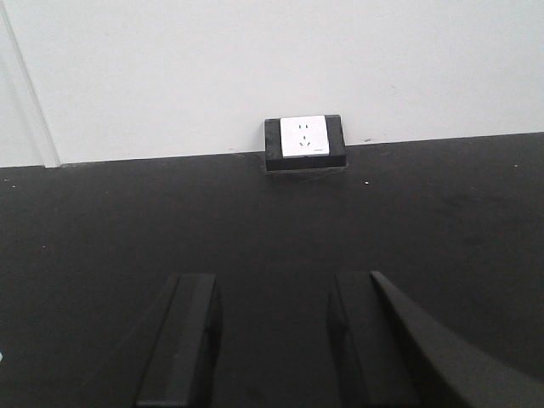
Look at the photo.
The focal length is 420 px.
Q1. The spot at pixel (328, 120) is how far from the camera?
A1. approx. 778 millimeters

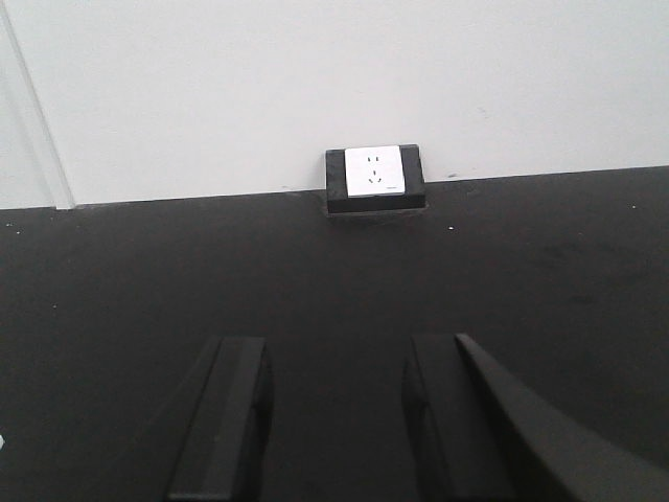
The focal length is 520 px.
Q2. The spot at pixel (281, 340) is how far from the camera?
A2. approx. 534 millimeters

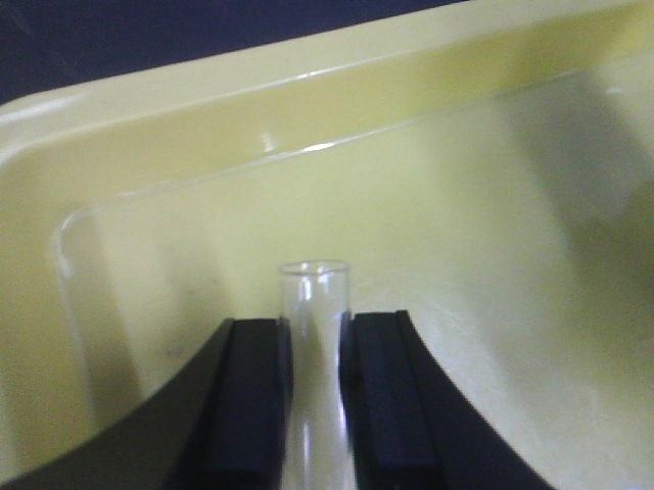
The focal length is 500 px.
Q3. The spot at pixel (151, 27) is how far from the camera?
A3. approx. 194 millimeters

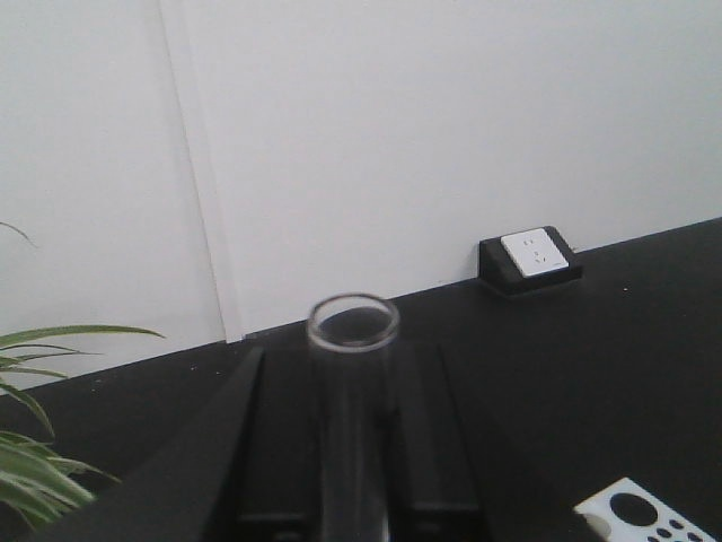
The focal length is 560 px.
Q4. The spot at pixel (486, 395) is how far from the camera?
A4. approx. 667 millimeters

